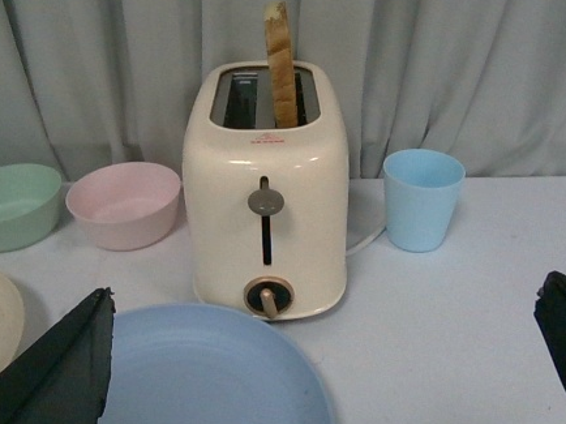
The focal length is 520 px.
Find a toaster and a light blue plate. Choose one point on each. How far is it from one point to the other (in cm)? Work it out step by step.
Toaster: pixel (266, 188), depth ≈ 35.7 cm
Light blue plate: pixel (217, 397), depth ≈ 37.2 cm
Offset in the image plane ≈ 15.5 cm
Depth offset = 37.2 − 35.7 = 1.5 cm
Straight-line distance = √(offset in the image plane² + depth offset²) = √(15.5² + 1.5²) = 15.6 cm
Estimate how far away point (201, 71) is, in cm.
53.9
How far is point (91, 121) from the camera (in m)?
0.579
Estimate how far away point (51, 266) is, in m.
0.508
